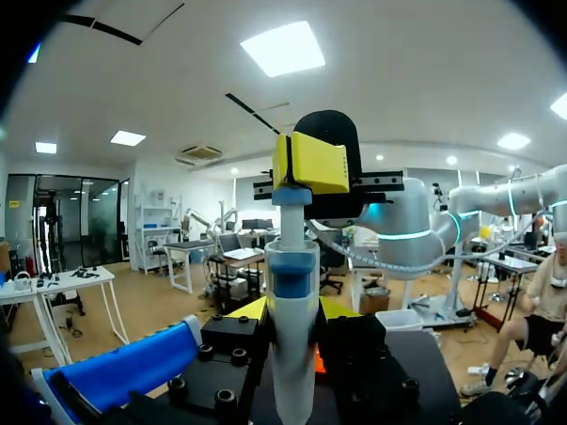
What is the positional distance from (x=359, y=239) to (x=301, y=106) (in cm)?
361.8

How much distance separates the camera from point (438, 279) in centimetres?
277.0

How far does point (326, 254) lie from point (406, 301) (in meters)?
1.589

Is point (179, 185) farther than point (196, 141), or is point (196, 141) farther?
point (179, 185)

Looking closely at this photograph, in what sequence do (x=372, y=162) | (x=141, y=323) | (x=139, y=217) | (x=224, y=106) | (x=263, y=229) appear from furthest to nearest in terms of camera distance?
(x=263, y=229)
(x=372, y=162)
(x=139, y=217)
(x=224, y=106)
(x=141, y=323)

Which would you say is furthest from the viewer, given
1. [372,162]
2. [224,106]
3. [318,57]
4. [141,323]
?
[372,162]

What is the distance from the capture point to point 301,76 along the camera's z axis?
1756 millimetres

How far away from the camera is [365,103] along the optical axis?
2.163 m

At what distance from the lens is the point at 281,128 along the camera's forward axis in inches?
121.02

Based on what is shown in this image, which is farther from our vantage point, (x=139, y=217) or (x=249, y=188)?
(x=249, y=188)

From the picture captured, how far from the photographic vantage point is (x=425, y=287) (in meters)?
2.567

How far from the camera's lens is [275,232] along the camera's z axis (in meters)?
5.383

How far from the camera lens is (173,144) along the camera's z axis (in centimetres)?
333.4

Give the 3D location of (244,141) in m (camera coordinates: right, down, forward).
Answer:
(-0.736, -1.354, 3.589)

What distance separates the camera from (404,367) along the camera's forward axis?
14.03 inches

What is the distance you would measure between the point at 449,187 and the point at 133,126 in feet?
23.153

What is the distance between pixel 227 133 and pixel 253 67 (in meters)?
1.717

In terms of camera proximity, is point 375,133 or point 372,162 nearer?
point 375,133

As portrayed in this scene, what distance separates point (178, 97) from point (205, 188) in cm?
390.9

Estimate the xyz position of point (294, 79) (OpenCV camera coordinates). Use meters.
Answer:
(0.106, -1.448, 1.815)

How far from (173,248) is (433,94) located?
426.7 cm

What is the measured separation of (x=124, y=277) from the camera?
2.996 metres

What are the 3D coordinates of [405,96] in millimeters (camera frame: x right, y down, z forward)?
(1457, -1448, 1790)
